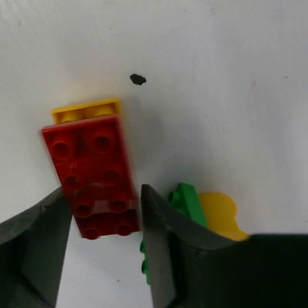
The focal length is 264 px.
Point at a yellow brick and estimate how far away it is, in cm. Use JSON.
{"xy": [86, 110], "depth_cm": 12.9}
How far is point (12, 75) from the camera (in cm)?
12.8
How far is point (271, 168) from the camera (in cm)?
15.5
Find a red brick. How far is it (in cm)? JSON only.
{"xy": [93, 164], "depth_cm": 11.6}
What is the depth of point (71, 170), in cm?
11.6
